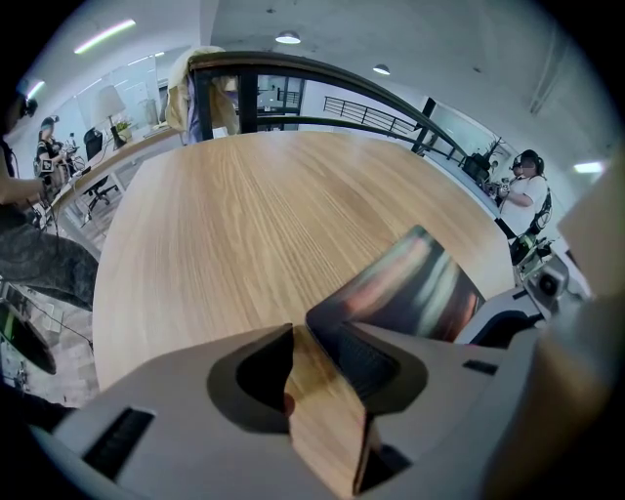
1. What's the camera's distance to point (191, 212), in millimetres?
about 151 millimetres
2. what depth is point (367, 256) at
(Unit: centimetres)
about 15.6 centimetres
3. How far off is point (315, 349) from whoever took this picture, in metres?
about 0.098 metres
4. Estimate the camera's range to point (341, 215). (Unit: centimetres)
about 18.8 centimetres
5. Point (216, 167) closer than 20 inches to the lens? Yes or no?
yes
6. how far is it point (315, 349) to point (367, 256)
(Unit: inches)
about 4.2 inches
